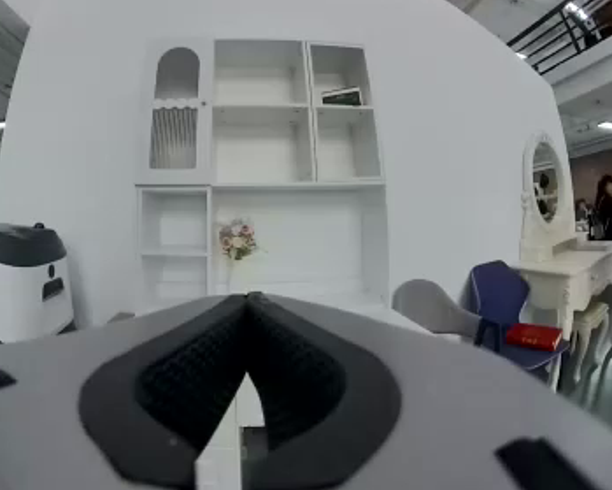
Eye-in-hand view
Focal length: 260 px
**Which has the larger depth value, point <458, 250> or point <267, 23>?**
Point <458, 250> is the more distant one.

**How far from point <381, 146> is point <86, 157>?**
I get 1365 millimetres.

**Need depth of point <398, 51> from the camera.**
Maybe 1322 millimetres.

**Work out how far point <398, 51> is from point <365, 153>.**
It's about 796 millimetres.

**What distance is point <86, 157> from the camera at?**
Depth: 947 millimetres.

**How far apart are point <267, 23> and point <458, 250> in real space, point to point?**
1654 millimetres

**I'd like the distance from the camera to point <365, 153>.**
Maybe 1162 millimetres.

